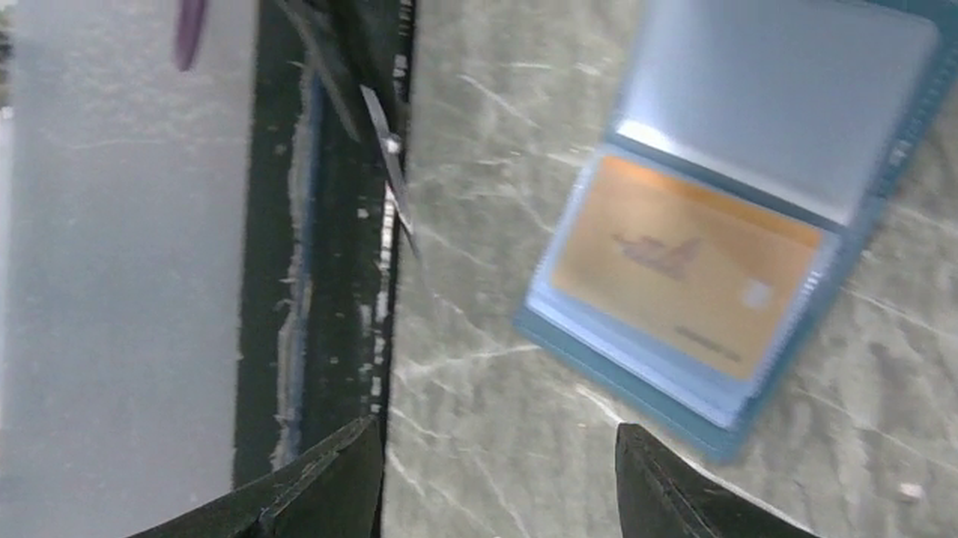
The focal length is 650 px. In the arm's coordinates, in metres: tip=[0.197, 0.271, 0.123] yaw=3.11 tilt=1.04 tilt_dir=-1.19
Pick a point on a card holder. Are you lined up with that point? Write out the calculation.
Card holder: pixel (779, 101)
Going straight down, the gripper lands at: (666, 418)
Gap right in the image ≈ 0.042 m
Gap up in the image ≈ 0.106 m
Image right, in the arm's axes = (cos(yaw), sin(yaw)) = (cos(3.11), sin(3.11)) = (-1.000, 0.032)
Image up, in the arm's axes = (-sin(yaw), cos(yaw)) = (-0.032, -1.000)
Move = gap right × image right + gap up × image up = 0.042 × (-1.000, 0.032) + 0.106 × (-0.032, -1.000) = (-0.045, -0.105) m
Target = tip + move = (0.197, 0.271) + (-0.045, -0.105) = (0.152, 0.166) m
Distance to move = √((-0.045)² + (-0.105)²) = 0.114 m
Lined up (within 0.02 m)? 0.114 ≥ 0.02, so no
